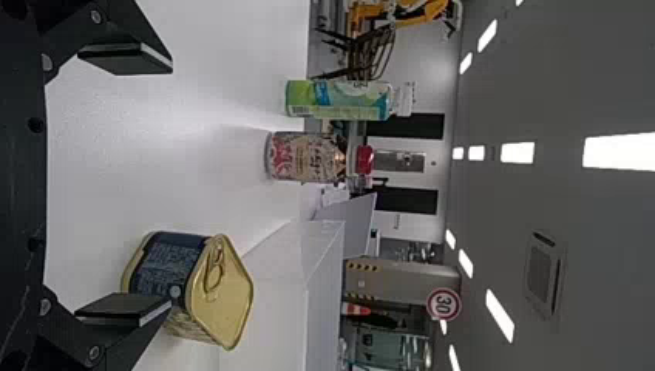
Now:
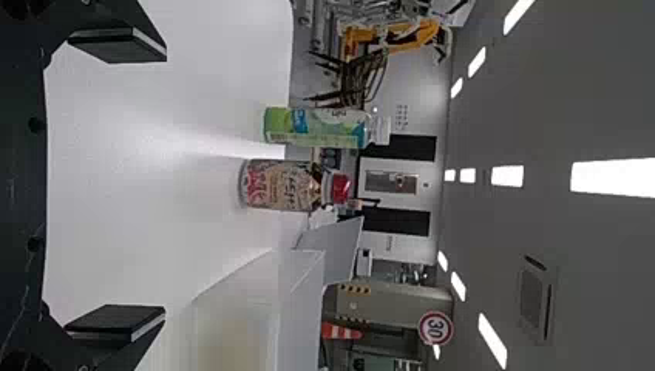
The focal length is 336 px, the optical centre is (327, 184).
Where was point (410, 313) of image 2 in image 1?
[417, 290]
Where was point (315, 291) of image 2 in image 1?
[337, 263]
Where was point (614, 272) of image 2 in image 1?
[624, 247]
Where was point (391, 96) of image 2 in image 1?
[398, 73]
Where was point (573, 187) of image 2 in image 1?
[585, 163]
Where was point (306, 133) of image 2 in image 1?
[328, 105]
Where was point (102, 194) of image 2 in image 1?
[150, 159]
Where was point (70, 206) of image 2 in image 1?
[124, 170]
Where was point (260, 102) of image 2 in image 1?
[281, 75]
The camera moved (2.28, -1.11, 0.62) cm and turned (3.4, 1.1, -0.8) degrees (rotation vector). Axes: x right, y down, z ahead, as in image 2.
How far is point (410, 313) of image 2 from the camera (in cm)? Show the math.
In image 1: (417, 290)
Lens distortion: small
With the camera's turn undone = (417, 290) rotated by (-3.4, -1.1, 0.8) degrees = (410, 313)
Parallax in x = 410 - 410 = 0 px, too small to triangulate
Estimated depth ≈ 742.7 cm
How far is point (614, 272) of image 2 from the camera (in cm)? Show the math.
In image 1: (624, 247)
Lens distortion: small
With the camera's turn undone = (624, 247) rotated by (-3.4, -1.1, 0.8) degrees = (615, 271)
Parallax in x = 615 - 614 = 1 px, too small to triangulate
Estimated depth ≈ 258.8 cm
